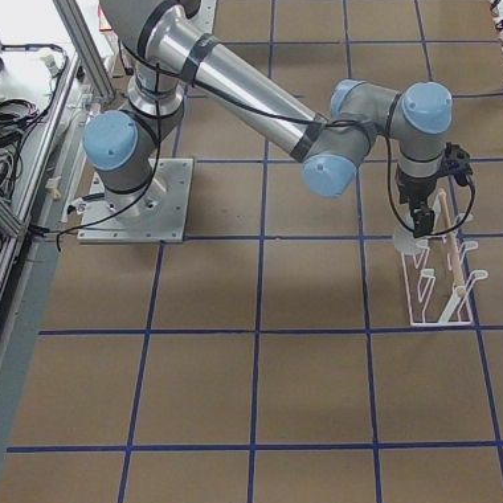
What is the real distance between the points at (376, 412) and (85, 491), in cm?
56.9
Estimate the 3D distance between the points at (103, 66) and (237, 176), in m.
0.479
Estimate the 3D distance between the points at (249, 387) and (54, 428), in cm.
38.7
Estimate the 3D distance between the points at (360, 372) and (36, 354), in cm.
68.5
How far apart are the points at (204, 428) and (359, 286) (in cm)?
44.6
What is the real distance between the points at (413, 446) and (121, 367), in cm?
61.7
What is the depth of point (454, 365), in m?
1.022
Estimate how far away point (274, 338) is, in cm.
105.5
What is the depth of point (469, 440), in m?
0.948
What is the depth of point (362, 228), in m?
1.188
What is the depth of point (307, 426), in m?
0.963
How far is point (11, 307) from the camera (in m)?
1.954
